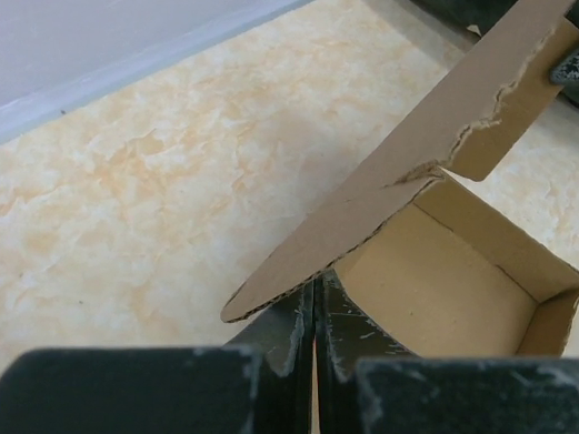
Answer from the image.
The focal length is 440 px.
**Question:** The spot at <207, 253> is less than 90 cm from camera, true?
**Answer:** yep

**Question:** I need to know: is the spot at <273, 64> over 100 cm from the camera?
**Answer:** nope

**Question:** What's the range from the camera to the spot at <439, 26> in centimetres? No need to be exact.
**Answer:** roughly 60 cm

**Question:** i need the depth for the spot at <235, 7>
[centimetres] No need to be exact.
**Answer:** roughly 55 cm

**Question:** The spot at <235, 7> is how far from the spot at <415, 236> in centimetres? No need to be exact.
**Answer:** roughly 37 cm

